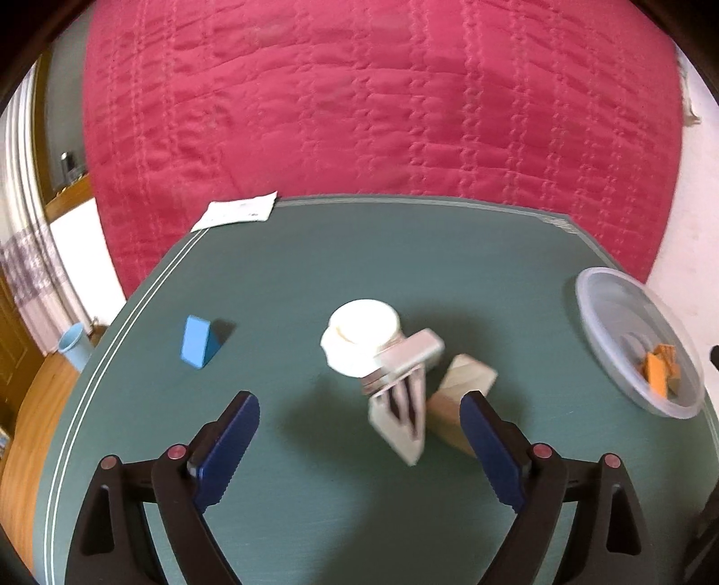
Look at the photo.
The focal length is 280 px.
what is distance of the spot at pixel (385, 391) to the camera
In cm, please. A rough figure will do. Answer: approximately 15 cm
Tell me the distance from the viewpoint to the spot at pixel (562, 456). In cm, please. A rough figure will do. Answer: approximately 13 cm
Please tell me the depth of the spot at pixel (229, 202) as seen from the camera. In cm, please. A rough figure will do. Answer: approximately 46 cm
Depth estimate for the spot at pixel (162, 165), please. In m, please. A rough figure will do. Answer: approximately 0.42 m
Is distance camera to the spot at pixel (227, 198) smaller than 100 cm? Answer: yes
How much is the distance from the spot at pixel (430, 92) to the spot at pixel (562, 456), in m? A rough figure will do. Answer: approximately 0.54 m
